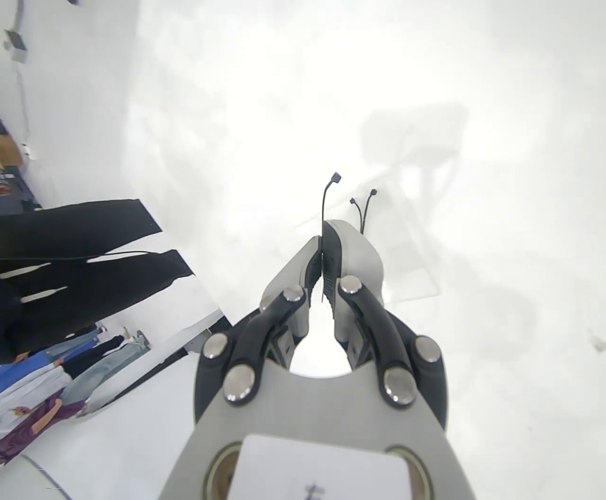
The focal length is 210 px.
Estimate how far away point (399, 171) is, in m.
0.168
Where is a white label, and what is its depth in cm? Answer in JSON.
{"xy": [274, 468], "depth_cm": 4.4}
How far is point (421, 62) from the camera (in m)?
0.141
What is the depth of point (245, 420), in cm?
5.3
